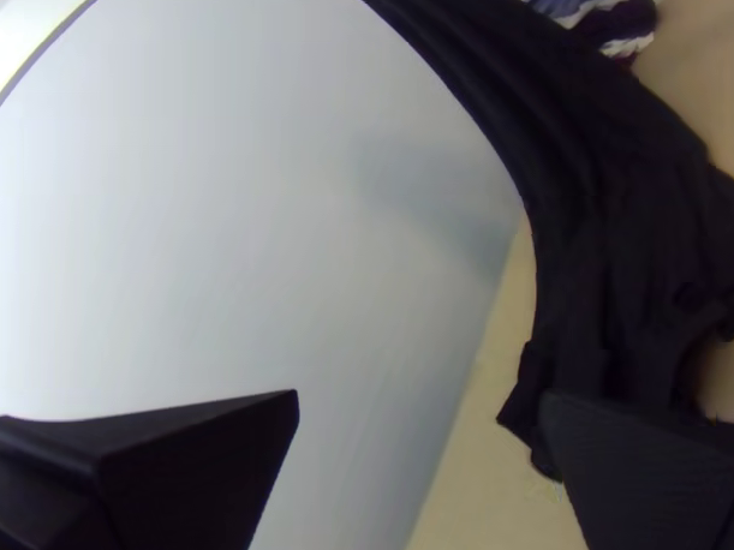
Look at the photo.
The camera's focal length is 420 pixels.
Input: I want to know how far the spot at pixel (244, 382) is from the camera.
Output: 639 millimeters.
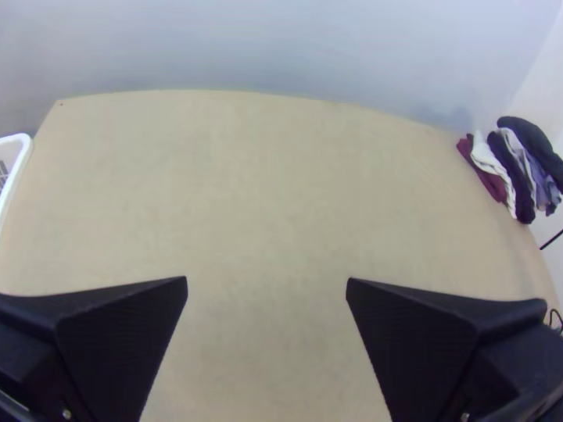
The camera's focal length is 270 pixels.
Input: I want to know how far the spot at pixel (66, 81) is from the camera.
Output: 453 millimeters.
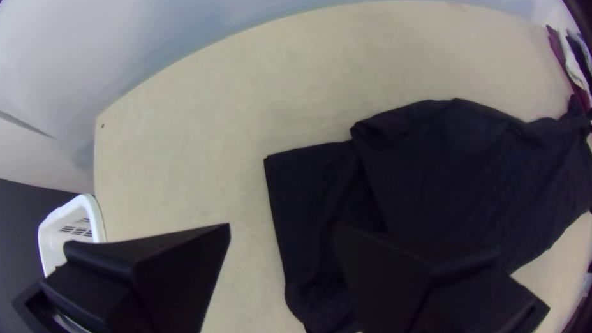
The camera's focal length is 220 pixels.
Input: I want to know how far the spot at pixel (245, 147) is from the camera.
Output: 193 millimeters.
